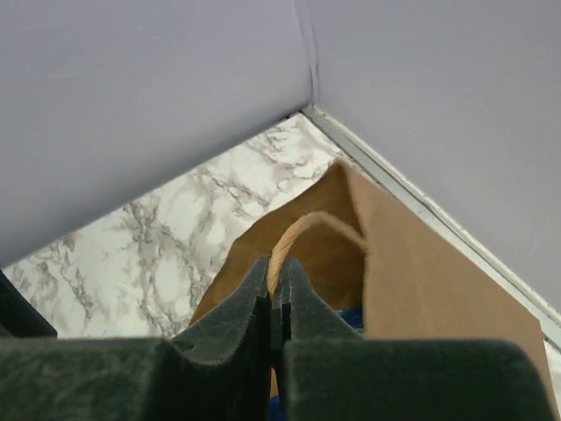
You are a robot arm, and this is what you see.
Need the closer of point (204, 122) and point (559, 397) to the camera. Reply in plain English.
Point (559, 397), it seems.
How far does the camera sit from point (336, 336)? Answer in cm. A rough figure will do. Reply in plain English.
The camera is 8 cm from point (336, 336).
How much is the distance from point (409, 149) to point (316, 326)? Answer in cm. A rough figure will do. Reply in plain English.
Straight line: 57 cm.
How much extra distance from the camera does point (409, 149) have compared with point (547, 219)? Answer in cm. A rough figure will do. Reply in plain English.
The gap is 18 cm.
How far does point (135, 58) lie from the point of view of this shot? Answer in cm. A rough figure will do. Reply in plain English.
Approximately 62 cm.
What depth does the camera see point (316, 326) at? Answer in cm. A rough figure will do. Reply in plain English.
Point (316, 326) sits about 8 cm away.
